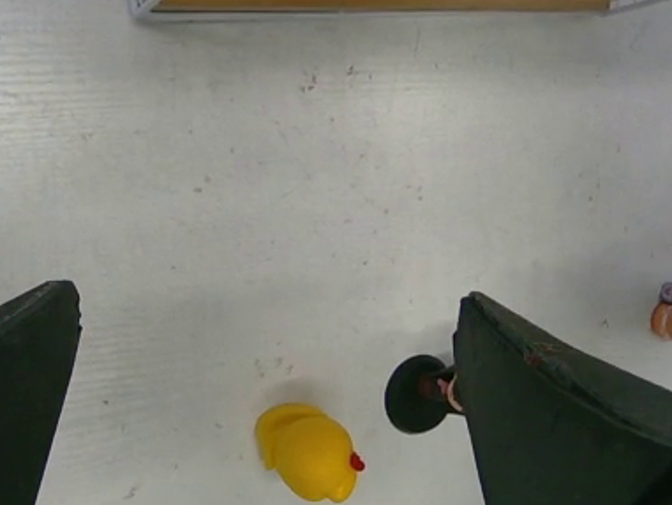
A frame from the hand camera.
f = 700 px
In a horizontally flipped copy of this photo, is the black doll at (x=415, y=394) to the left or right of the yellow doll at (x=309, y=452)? left
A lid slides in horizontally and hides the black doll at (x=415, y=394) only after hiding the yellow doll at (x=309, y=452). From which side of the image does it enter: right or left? left
